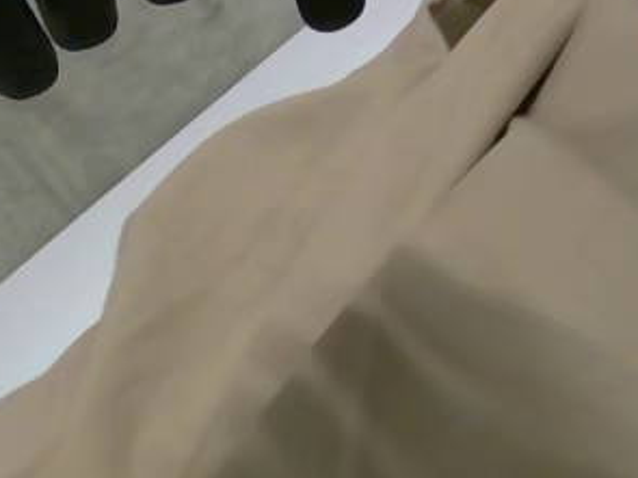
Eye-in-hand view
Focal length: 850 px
From the lens, the surface at x=210, y=102 is about 78.5cm away.
A string stretched from the surface at x=403, y=1 to the surface at x=210, y=102 would measure 19.8cm.
The distance of the surface at x=156, y=141 from the surface at x=68, y=208 is about 9.9cm.
The range from the camera to the surface at x=68, y=208 is 72.5cm.
Relative to the camera, the surface at x=156, y=141 sits at a depth of 76.1cm.
